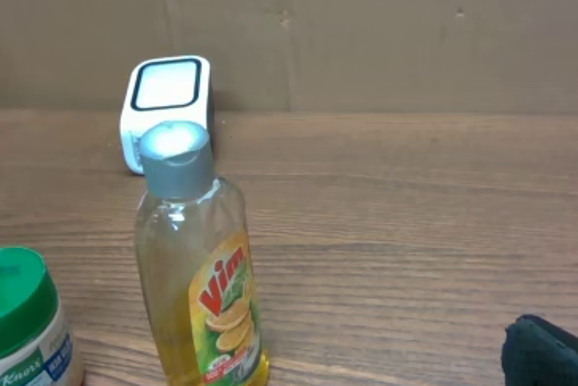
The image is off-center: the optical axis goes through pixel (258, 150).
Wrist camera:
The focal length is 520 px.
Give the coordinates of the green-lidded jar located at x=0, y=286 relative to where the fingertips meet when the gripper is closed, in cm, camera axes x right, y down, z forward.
-12.9, 3.3, 16.1
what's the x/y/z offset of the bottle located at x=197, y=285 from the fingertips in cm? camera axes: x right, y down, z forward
-2.7, 2.5, 13.4
